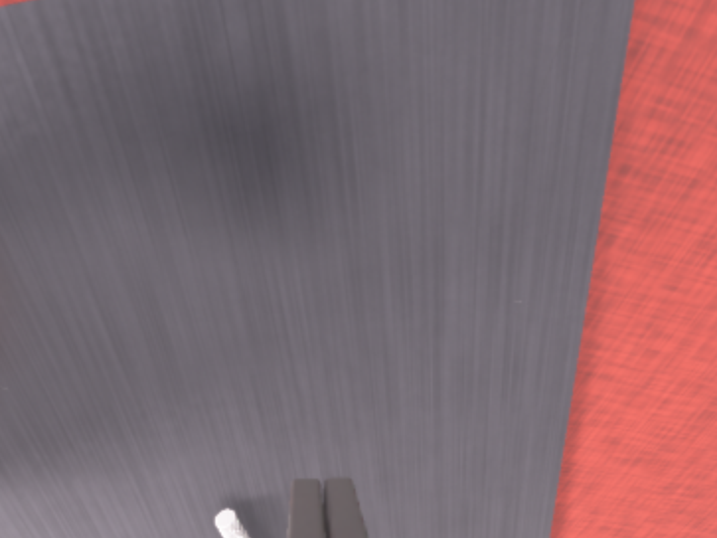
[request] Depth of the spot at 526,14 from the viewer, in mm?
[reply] Around 148 mm.
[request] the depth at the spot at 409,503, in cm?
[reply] About 22.7 cm from the camera.
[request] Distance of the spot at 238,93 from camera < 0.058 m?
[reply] no
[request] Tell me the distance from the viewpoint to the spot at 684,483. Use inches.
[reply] Roughly 9.8 in from the viewpoint.
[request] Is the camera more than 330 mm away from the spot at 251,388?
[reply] no
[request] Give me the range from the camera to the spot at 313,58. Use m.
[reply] About 0.142 m.
